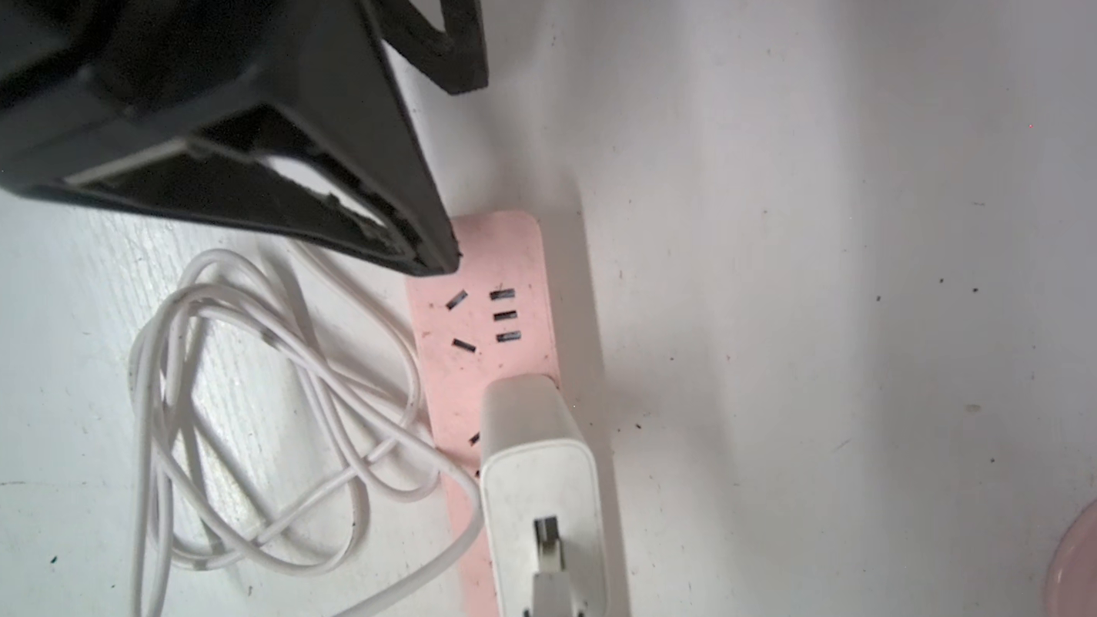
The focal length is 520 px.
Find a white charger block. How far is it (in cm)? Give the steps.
Pixel: (536, 479)
Opposite edges: (483, 507), (599, 495)
Size in pixels = √((599 - 483)² + (507 - 495)²) = 117 px
Real size ≈ 2.6 cm
Distance from the camera = focal length · real size / size in pixels = 520 · 2.6 / 117 = 11.6 cm
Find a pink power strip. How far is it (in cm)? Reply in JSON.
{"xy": [479, 312], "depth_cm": 16.3}
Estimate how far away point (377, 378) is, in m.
0.189
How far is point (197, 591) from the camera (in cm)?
19.6
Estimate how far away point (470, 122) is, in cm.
17.7
